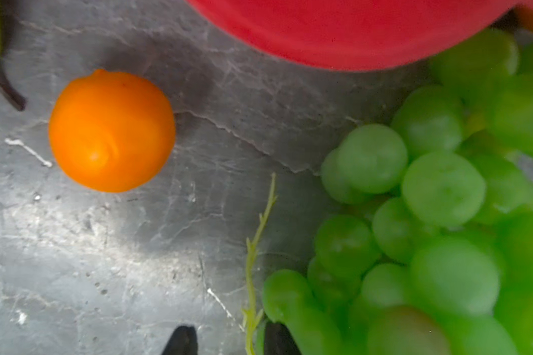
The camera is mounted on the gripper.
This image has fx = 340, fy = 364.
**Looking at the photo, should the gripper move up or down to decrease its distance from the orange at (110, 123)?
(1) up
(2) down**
1

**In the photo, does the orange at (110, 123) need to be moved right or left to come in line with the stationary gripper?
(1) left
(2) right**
2

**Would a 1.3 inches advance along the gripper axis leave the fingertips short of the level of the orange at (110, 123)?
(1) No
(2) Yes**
1

